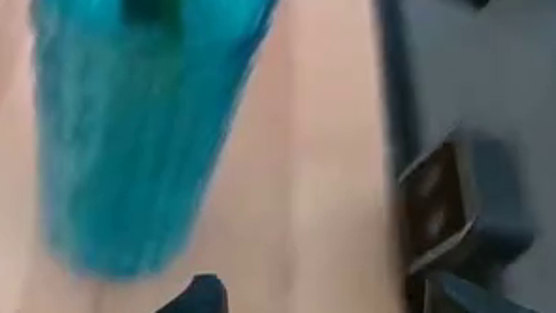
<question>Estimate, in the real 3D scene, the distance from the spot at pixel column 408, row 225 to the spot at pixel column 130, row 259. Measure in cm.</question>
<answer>11.0 cm.</answer>
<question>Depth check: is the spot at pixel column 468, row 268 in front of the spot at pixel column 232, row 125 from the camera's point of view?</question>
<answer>Yes.</answer>
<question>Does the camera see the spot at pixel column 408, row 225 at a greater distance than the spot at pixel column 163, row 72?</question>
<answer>Yes.</answer>
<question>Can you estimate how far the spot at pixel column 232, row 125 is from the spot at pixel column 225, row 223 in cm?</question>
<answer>4.9 cm.</answer>
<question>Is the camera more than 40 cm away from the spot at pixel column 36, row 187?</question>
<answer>No.</answer>
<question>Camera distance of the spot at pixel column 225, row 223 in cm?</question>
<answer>23.8 cm.</answer>
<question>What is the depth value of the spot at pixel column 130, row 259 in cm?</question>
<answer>19.8 cm.</answer>
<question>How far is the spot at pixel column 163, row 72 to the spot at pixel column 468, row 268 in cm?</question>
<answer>13.6 cm.</answer>
